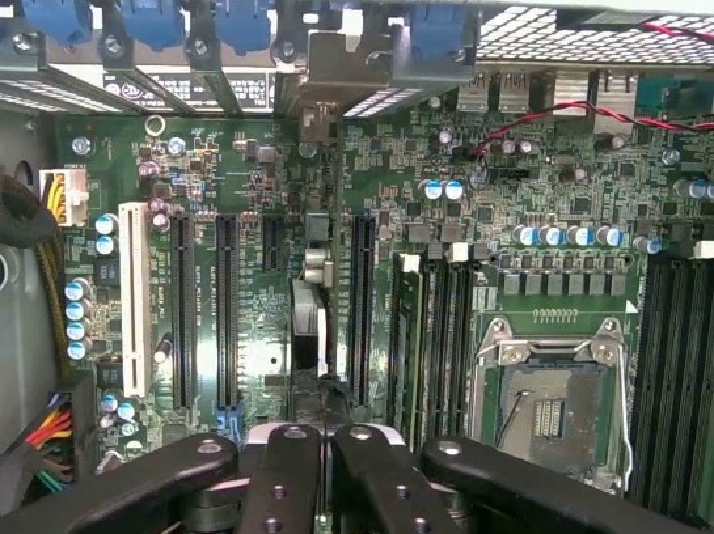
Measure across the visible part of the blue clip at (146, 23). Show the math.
Physical size ~ 1.2 cm
Edge pixels: (125, 25), (183, 20)
Apparent size = sqrt((183 - 125)**2 + (25 - 20)**2) = 58 px
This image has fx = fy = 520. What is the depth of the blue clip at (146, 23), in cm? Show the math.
Depth = focal length * physical size / apparent size = 520 * 1.2 / 58 = 10.8 cm
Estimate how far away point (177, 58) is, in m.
0.12
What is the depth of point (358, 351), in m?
0.24
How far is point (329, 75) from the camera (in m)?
0.12
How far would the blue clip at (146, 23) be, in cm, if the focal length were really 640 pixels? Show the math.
Depth = focal length * physical size / apparent size = 640 * 1.2 / 58 = 13.2 cm
